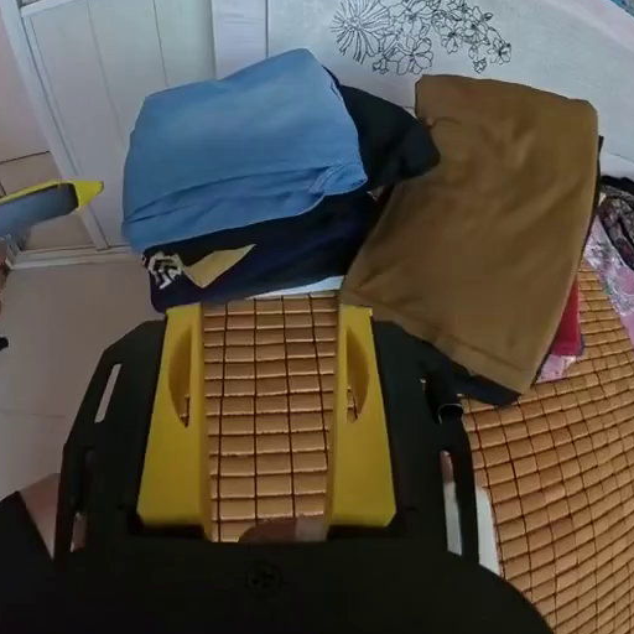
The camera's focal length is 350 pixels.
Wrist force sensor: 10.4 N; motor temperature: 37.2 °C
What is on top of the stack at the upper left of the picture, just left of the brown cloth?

A folded light blue garment

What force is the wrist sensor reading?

10.4 N

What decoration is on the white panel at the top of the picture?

It has a line drawing of flowers in dark outline.

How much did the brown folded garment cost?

The photo can't tell me that.

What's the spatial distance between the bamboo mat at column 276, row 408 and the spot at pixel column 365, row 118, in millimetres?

Approximately 408 mm

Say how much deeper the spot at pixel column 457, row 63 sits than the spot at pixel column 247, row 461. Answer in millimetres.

Approximately 271 mm

